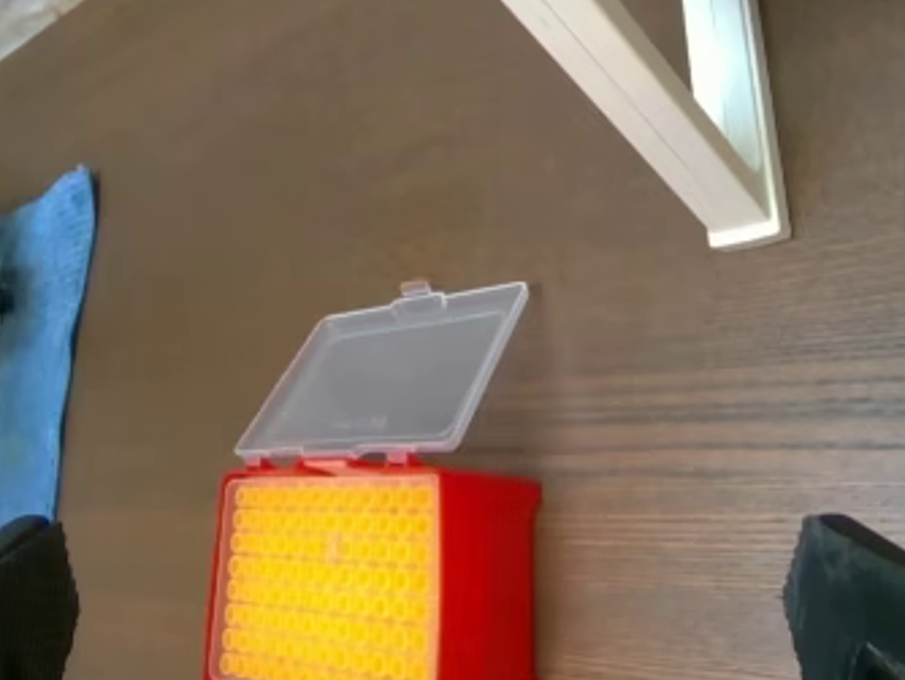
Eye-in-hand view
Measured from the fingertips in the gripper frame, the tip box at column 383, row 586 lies 0.02 metres to the left, 0.17 metres down and 0.14 metres forward.
